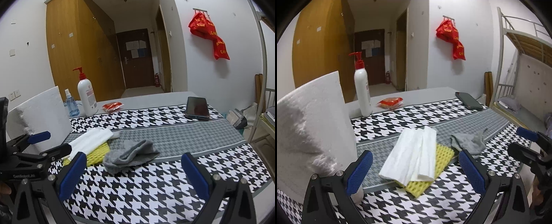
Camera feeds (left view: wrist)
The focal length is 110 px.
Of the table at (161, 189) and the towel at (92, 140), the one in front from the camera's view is the table.
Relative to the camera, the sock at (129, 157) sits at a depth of 6.6 in.
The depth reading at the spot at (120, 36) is 125.7 in.
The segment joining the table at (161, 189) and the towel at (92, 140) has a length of 6.8 in.
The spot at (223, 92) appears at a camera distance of 47.1 in.
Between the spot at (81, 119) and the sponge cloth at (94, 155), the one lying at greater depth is the spot at (81, 119).
